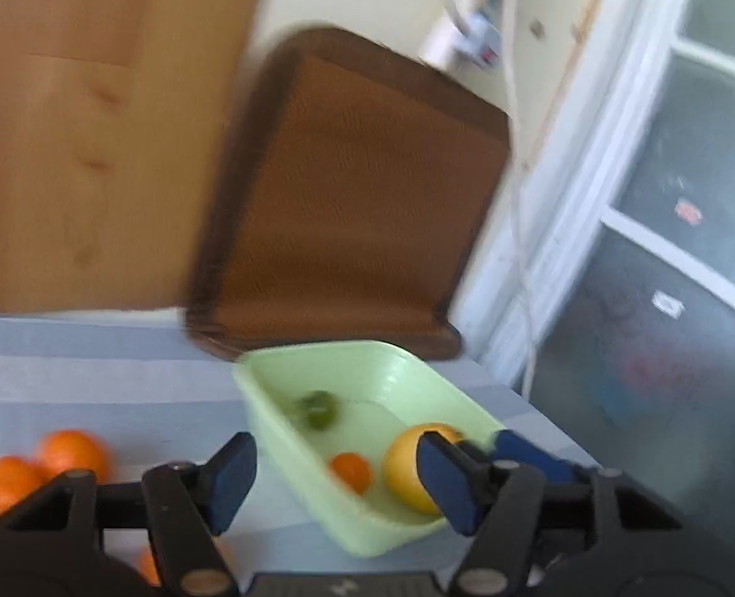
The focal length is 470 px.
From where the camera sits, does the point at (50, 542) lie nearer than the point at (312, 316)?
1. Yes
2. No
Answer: 1
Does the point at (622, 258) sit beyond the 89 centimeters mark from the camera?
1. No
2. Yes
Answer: 1
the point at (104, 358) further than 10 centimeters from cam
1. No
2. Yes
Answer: 2
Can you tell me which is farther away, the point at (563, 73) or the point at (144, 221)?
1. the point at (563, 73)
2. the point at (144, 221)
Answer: 1
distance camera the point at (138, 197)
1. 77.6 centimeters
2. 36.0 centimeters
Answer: 2
